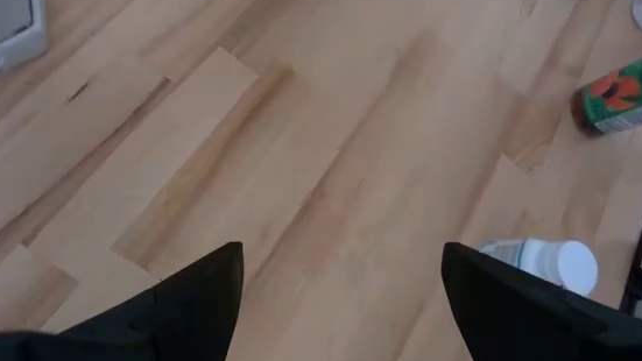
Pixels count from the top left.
Could you work out the full three-part move from my fingertips to the green-and-orange labelled bottle @ <635, 97>?
Answer: 30.4 cm to the right, 2.2 cm up and 28.2 cm forward to get there.
To reach the white bottle @ <558, 261>, how far do I go left or right, up or down, forward or back?
Answer: Go 16.9 cm to the right, 8.4 cm down and 14.6 cm forward.
